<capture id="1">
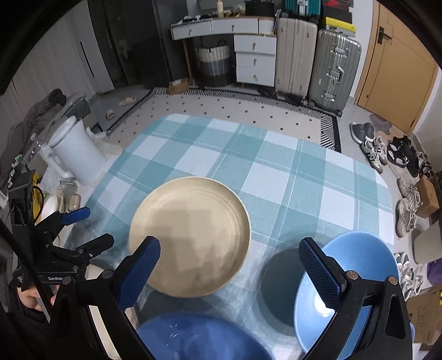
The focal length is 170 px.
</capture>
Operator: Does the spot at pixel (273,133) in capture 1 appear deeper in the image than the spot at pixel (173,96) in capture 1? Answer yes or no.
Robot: no
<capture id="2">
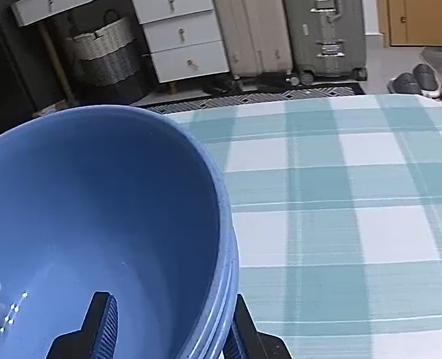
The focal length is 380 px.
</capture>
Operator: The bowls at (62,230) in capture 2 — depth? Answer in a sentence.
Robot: The camera is 18.7 centimetres from the bowls at (62,230) in capture 2.
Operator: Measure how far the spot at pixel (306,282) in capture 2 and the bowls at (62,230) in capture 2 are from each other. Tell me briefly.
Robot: Roughly 24.9 centimetres in a straight line.
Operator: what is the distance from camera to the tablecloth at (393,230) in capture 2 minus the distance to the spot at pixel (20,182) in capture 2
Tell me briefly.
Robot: by 20.2 centimetres
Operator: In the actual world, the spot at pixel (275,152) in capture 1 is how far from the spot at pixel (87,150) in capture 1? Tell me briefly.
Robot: approx 57.9 centimetres
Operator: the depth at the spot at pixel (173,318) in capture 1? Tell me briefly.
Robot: 14.4 centimetres, roughly.
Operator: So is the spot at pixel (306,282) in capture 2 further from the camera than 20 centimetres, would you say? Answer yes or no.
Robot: yes
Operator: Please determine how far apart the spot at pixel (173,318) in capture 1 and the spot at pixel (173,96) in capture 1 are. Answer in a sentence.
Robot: That's roughly 198.8 centimetres.
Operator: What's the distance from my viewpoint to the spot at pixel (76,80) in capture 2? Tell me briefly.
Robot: 215.4 centimetres from the camera.
